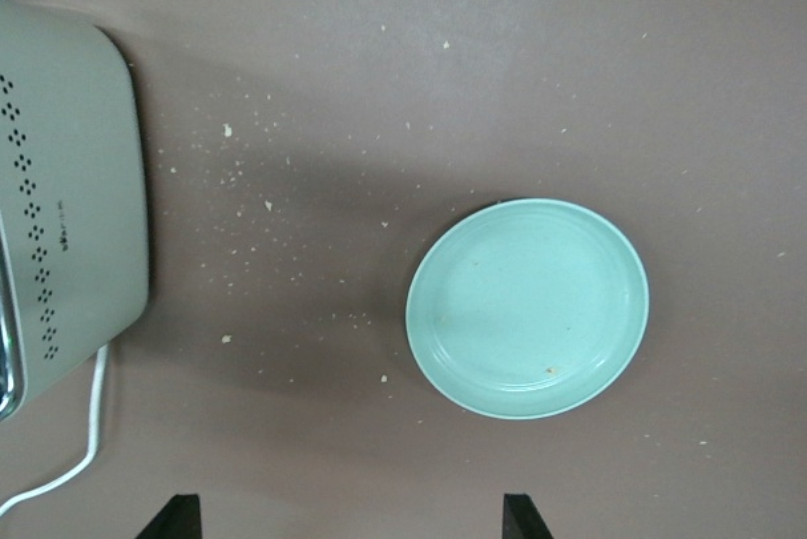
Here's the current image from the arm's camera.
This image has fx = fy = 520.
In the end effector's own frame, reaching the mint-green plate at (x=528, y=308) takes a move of thirteen centimetres right, four centimetres up and twenty-nine centimetres forward.
